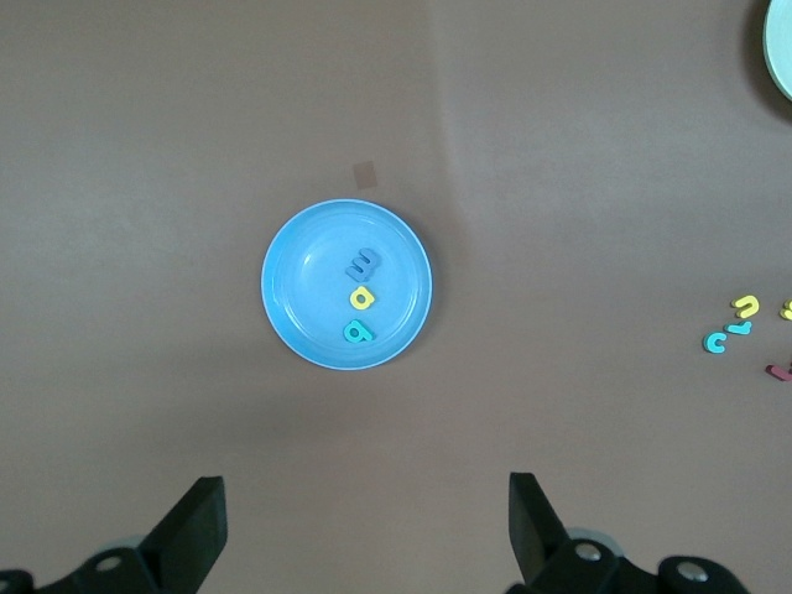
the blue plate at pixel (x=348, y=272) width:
8 in
